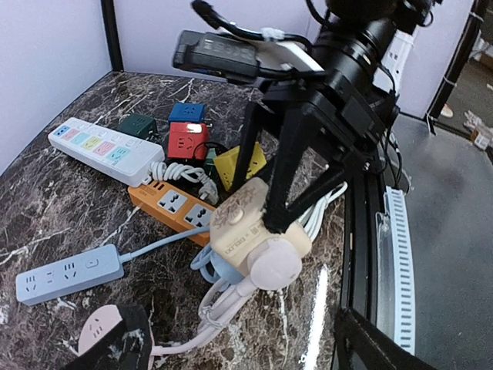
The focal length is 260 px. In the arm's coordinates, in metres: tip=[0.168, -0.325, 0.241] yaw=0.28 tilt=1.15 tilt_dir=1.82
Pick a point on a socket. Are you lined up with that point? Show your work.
Socket: pixel (89, 269)
Spot straight below the gripper: (231, 362)
Gap right in the image ≈ -0.189 m
Gap up in the image ≈ 0.096 m
Image right, in the arm's axes = (cos(yaw), sin(yaw)) = (cos(0.28), sin(0.28)) = (0.961, 0.276)
Image up, in the arm's axes = (-sin(yaw), cos(yaw)) = (-0.276, 0.961)
Move = gap right × image right + gap up × image up = -0.189 × (0.961, 0.276) + 0.096 × (-0.276, 0.961) = (-0.208, 0.040) m
Target = tip + move = (0.168, -0.325) + (-0.208, 0.040) = (-0.040, -0.285) m
Distance to move = √((-0.208)² + 0.040²) = 0.212 m
Lined up (within 0.02 m)? 0.212 ≥ 0.02, so no
